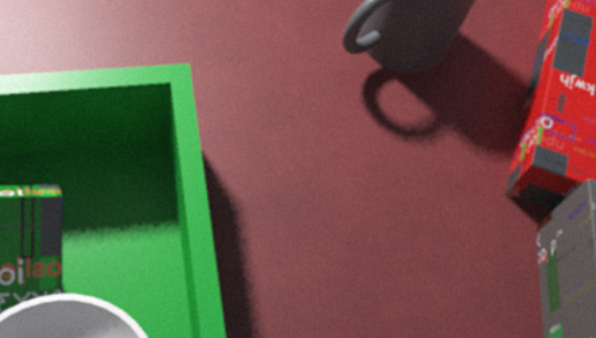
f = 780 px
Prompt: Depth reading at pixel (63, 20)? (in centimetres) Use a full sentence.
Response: Seen from the camera, pixel (63, 20) lies at a depth of 55.3 centimeters.

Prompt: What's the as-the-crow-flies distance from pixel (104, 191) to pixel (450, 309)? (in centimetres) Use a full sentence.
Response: The direct distance between pixel (104, 191) and pixel (450, 309) works out to 23.2 centimeters.

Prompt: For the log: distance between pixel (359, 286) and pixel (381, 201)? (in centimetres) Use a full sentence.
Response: Measured point to point, pixel (359, 286) and pixel (381, 201) are 6.3 centimeters apart.

